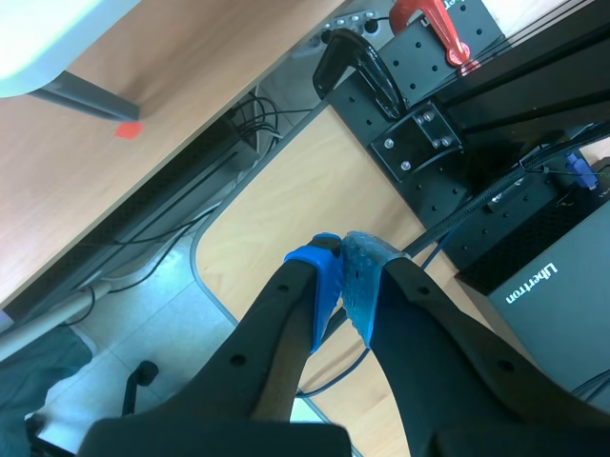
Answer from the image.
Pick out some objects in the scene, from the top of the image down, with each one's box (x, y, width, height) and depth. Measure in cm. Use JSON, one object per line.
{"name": "red clamp", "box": [389, 0, 81, 67], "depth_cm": 38.0}
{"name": "black perforated metal plate", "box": [328, 0, 175, 227], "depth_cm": 39.7}
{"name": "black clamp handle", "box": [313, 29, 96, 92], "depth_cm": 38.8}

